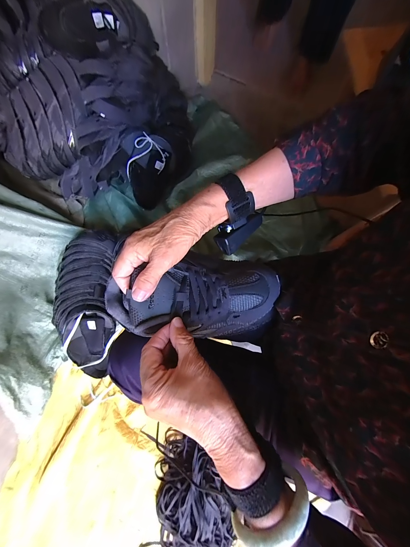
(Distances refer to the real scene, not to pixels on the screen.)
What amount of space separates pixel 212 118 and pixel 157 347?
1057 mm

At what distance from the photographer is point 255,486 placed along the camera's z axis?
0.586 feet

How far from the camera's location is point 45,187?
0.863 metres

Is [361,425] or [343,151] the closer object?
[361,425]

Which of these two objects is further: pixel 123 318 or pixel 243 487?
pixel 123 318

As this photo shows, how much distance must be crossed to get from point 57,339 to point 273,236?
0.837 metres

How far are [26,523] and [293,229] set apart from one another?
1293 mm

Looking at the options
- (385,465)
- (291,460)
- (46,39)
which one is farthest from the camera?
(46,39)

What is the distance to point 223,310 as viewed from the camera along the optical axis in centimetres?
28.9

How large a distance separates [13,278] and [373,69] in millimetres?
1182

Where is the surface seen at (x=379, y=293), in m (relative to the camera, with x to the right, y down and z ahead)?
(0.157, 0.018, 0.196)

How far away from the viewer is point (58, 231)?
73.2 centimetres

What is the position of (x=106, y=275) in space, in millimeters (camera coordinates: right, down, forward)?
(-310, 5, 685)

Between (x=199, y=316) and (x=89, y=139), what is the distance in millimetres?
634

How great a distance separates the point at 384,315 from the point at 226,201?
0.614 ft

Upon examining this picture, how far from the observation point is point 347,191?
0.278 metres

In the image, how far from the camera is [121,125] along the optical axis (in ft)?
1.944

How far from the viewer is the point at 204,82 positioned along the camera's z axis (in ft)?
3.322

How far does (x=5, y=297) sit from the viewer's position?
66.4 centimetres

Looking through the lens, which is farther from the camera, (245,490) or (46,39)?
(46,39)

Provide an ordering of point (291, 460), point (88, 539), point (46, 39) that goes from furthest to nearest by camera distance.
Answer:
point (88, 539) > point (46, 39) > point (291, 460)

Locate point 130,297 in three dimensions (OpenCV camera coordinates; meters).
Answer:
(-0.090, 0.029, 0.261)

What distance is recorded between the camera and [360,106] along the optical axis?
21.9 cm
